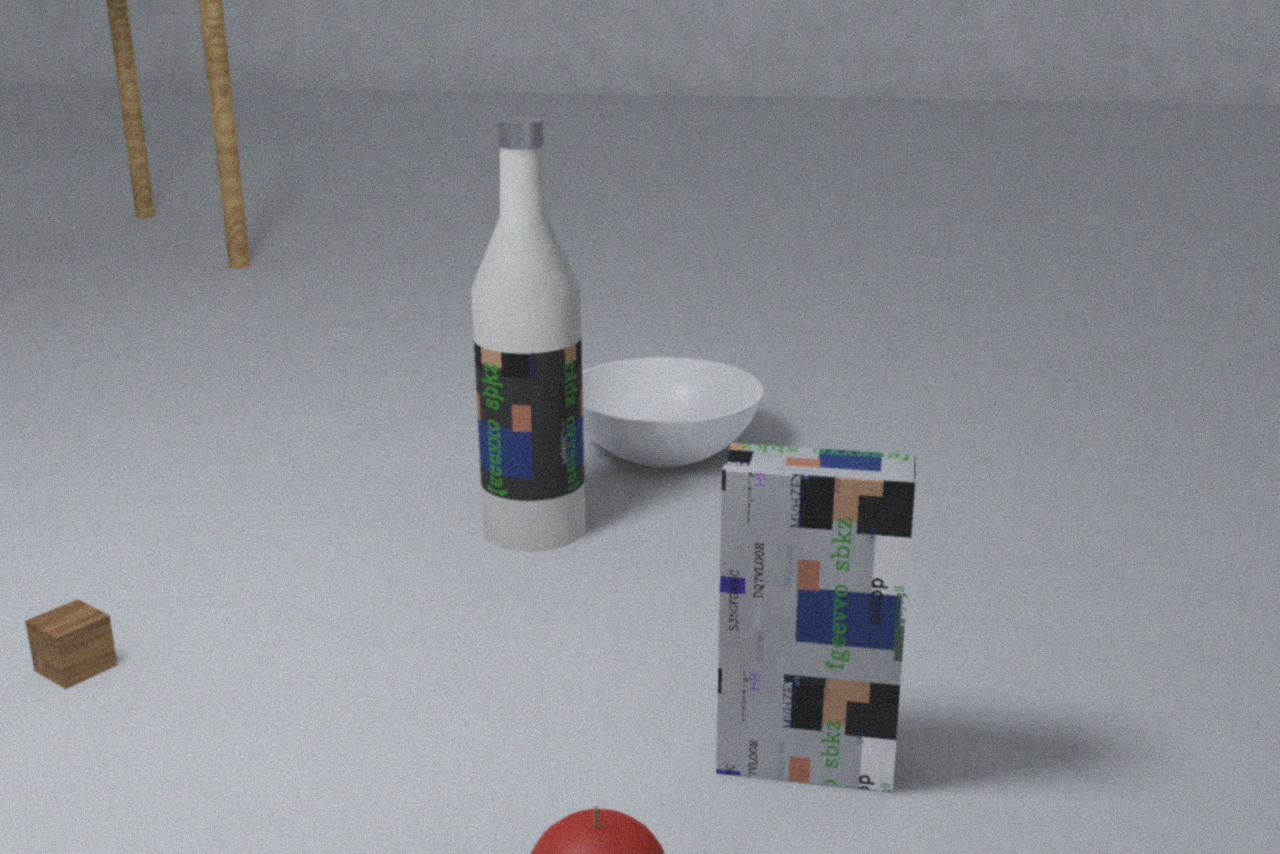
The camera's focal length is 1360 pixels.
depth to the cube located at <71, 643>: 807 mm.
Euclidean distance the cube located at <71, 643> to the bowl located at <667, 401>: 564 mm.
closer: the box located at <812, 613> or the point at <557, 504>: The box located at <812, 613>.
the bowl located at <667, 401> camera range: 1212 mm.
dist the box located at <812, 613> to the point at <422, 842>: 225 mm.
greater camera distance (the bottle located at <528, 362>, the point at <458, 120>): The point at <458, 120>.
